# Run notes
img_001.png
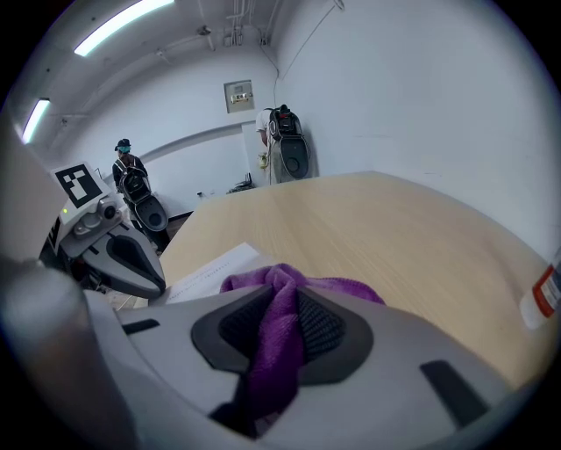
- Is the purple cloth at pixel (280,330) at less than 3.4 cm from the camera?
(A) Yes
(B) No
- (B)
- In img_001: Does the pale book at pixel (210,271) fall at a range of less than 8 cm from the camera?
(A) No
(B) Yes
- (A)
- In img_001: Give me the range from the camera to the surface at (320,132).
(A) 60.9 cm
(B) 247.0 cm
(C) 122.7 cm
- (C)
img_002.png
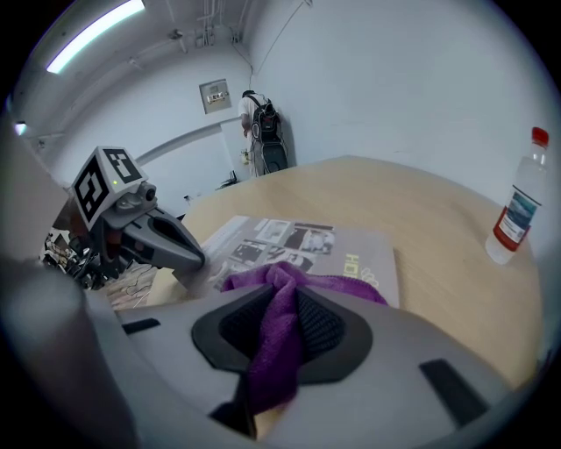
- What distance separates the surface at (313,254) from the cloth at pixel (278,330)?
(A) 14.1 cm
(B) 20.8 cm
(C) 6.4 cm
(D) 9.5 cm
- (D)
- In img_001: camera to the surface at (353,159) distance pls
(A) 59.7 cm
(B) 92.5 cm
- (B)
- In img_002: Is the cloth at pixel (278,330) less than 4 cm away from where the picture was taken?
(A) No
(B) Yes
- (A)
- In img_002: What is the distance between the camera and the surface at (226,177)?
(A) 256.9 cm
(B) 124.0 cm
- (A)
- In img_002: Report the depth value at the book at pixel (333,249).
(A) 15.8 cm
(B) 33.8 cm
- (A)
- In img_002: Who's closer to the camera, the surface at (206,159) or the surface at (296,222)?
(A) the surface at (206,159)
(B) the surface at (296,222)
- (B)
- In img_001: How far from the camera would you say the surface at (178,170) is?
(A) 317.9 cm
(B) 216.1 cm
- (B)
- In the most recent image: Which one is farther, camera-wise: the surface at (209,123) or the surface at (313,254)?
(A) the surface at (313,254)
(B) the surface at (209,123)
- (B)
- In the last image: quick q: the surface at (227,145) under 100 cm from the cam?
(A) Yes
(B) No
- (B)
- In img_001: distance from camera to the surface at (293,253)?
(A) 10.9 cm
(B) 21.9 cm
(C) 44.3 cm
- (B)
